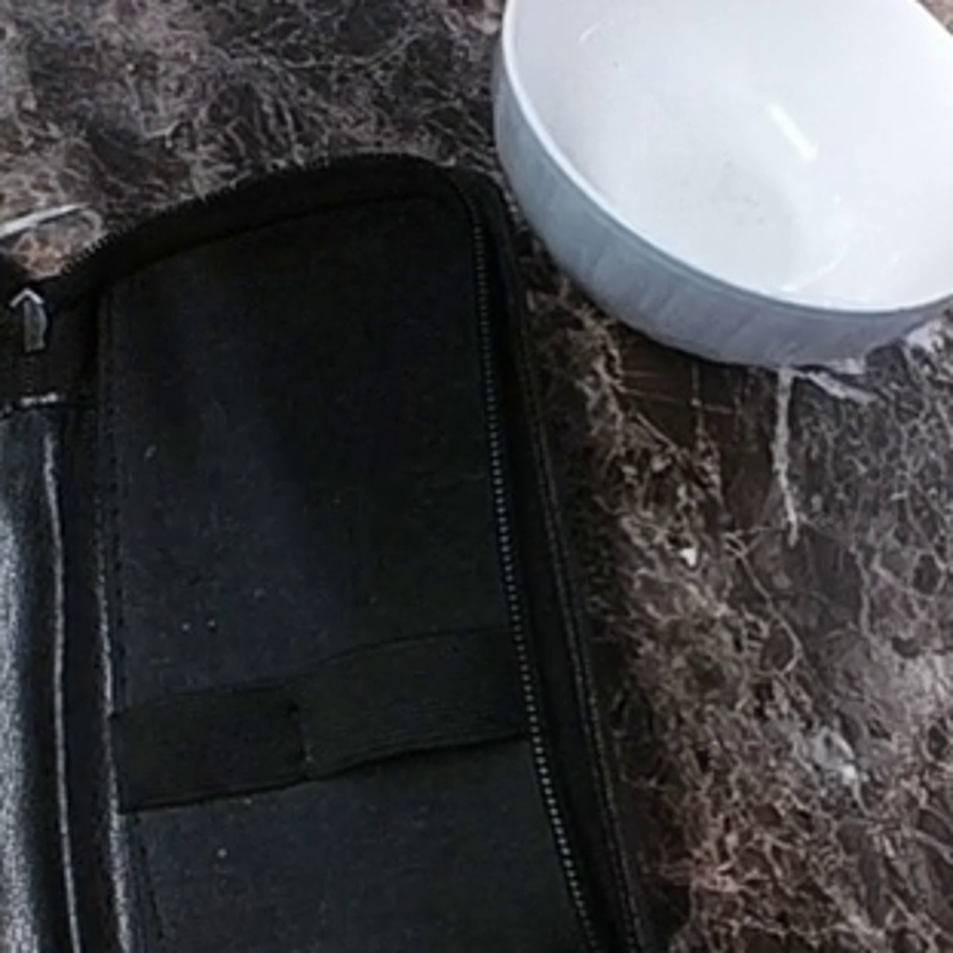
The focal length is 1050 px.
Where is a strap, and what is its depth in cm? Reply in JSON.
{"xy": [439, 694], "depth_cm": 17.4}
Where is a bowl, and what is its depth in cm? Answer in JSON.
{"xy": [752, 145], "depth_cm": 25.1}
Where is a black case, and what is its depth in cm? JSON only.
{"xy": [160, 926], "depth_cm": 16.6}
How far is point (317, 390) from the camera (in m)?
0.190
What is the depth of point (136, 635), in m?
0.180
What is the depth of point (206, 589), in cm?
18.2
